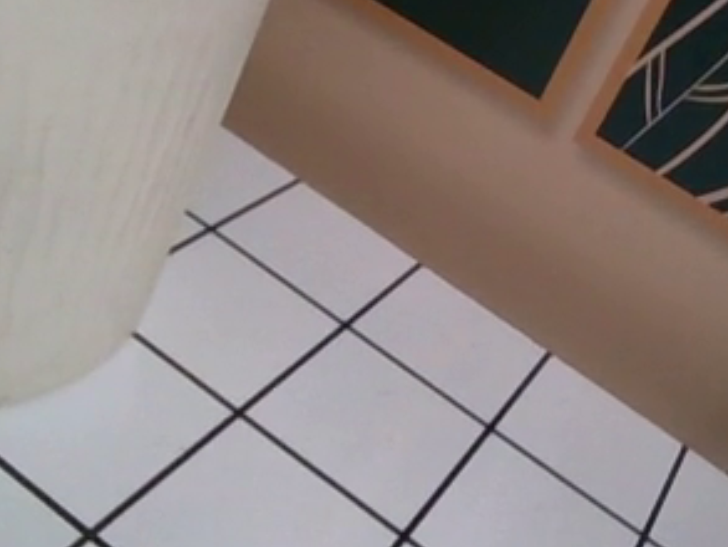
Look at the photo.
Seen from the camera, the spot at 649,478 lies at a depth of 55.3 centimetres.
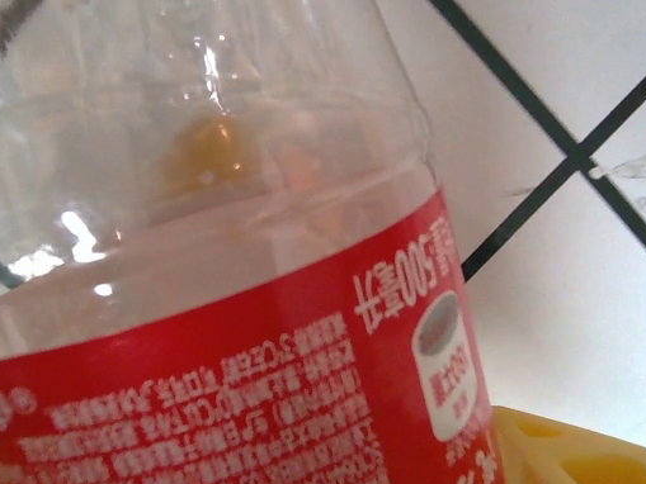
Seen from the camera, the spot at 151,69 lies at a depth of 9.3 centimetres.
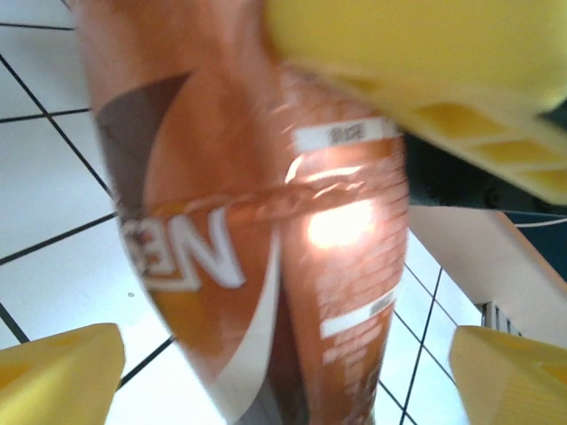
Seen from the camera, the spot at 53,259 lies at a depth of 22.2 centimetres.
